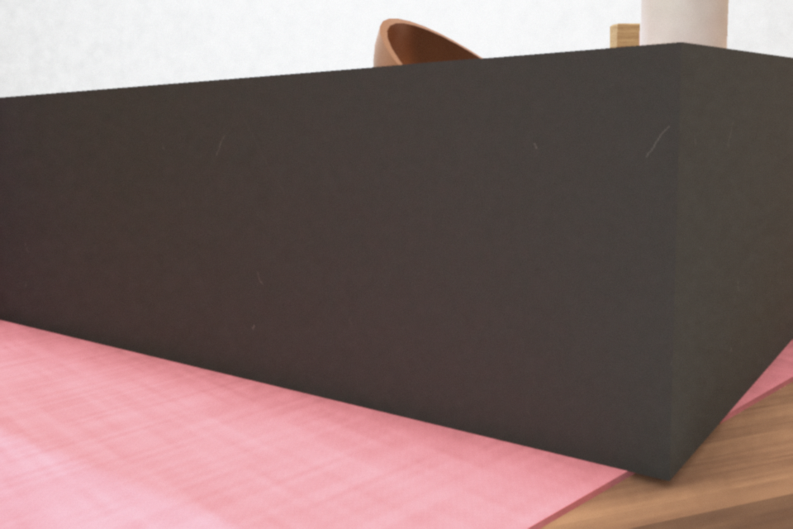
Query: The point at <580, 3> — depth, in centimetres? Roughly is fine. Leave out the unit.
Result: 351
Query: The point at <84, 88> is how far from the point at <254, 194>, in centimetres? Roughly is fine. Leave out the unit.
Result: 433
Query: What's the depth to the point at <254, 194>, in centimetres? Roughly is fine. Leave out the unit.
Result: 19
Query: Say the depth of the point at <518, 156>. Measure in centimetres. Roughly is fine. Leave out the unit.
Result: 15
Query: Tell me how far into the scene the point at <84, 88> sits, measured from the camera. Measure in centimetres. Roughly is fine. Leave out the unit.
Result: 414
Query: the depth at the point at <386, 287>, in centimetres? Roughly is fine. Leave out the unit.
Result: 17
